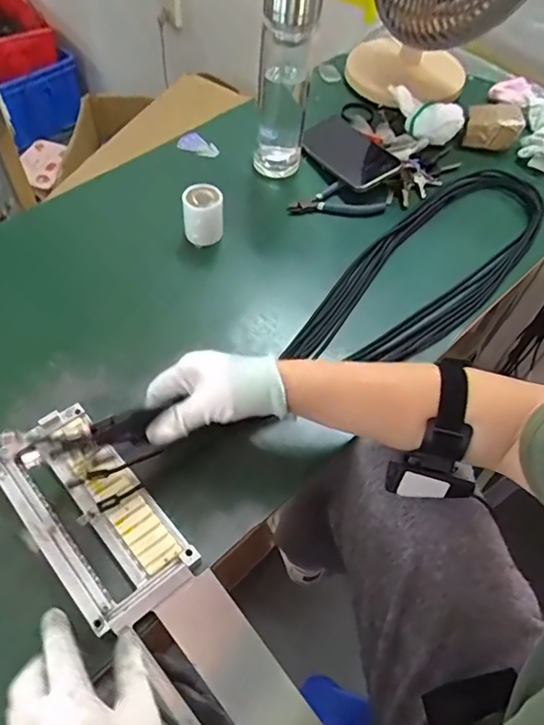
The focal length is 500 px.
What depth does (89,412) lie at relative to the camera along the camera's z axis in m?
0.487

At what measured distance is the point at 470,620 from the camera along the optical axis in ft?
1.434

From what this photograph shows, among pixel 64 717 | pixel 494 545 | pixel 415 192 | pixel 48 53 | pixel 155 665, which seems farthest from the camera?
pixel 48 53

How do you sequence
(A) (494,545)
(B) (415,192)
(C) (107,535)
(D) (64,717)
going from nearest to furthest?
(D) (64,717) < (C) (107,535) < (A) (494,545) < (B) (415,192)

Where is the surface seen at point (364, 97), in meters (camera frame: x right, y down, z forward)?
(0.141, -0.404, 0.854)

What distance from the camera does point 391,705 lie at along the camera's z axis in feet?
1.495

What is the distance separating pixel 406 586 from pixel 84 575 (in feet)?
0.964

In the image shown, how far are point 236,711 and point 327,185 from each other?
63.9 centimetres

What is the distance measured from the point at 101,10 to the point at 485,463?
182.5cm

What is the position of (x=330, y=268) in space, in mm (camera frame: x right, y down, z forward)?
(75, -118, 690)

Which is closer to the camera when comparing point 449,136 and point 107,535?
point 107,535

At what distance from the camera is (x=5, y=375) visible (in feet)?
1.981

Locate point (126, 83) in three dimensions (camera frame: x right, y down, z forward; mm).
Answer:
(-495, -916, 1793)

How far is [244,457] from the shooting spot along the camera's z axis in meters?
0.495

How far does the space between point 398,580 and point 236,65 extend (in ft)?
4.720

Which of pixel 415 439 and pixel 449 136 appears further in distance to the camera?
pixel 449 136

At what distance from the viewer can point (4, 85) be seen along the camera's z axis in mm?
1872

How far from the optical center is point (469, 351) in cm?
112.0

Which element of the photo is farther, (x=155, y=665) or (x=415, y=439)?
(x=415, y=439)

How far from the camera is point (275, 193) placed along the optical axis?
72.3 cm

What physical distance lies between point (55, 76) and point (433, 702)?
2119 mm

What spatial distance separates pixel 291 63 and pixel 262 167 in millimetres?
123

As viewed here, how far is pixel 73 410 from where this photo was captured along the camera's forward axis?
476 millimetres
